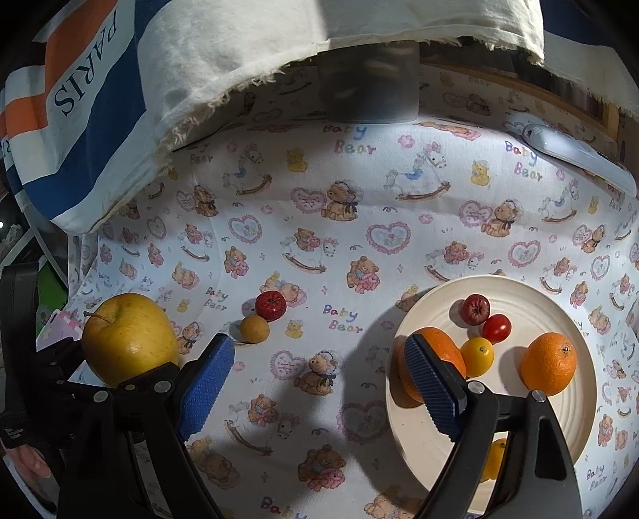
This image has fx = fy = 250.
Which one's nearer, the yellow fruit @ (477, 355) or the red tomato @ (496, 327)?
It's the yellow fruit.
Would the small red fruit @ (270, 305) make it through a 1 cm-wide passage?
nope
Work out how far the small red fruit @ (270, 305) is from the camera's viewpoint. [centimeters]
Somewhere near 20.0 cm.
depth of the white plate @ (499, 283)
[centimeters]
About 17.8 cm.
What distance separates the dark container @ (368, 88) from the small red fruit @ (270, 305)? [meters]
It's about 0.184 m.
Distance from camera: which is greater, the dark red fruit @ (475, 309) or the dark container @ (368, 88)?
It would be the dark red fruit.
